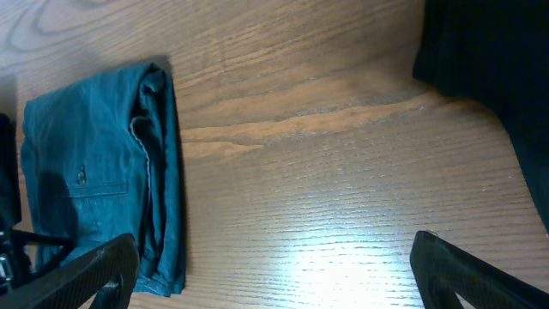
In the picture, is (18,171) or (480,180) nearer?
(480,180)

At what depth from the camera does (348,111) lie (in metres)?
0.219

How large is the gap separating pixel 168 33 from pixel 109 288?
28.6cm

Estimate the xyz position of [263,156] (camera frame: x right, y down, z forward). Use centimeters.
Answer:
(-0.7, 0.3, 25.2)

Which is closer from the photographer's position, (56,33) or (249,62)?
(249,62)

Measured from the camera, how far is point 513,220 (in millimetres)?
175

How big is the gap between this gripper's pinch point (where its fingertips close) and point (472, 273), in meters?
0.057

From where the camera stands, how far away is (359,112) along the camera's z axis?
0.708 feet

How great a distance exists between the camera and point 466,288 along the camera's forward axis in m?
0.069

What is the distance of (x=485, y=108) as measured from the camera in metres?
0.181

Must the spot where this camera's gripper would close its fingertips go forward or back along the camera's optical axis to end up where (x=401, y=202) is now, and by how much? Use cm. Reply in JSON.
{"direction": "forward", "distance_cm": 10.8}

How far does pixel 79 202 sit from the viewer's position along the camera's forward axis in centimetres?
34.8

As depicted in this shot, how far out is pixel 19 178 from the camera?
17.33 inches

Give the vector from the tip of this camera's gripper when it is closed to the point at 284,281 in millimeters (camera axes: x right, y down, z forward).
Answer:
(11, 77, 148)

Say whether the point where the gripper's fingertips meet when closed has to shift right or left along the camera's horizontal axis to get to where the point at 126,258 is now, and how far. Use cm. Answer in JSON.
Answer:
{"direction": "left", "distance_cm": 4.6}

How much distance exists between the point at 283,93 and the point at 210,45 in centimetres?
9.7

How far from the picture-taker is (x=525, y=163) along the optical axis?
0.168m

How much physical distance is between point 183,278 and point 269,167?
154 mm

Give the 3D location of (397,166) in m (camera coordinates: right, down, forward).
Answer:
(0.092, 0.010, 0.204)

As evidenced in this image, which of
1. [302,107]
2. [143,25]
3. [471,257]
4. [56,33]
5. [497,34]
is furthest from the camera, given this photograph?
[56,33]

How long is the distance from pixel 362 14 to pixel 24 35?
51.7 centimetres

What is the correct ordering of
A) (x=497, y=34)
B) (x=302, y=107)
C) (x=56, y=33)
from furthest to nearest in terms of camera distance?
(x=56, y=33), (x=302, y=107), (x=497, y=34)

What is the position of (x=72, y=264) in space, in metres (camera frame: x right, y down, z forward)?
(-0.050, 0.028, 0.069)

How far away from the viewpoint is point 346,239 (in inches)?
8.64

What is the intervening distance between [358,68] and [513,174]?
0.406 ft

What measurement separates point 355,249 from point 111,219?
27.1 cm

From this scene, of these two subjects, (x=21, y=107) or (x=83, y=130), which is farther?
(x=21, y=107)
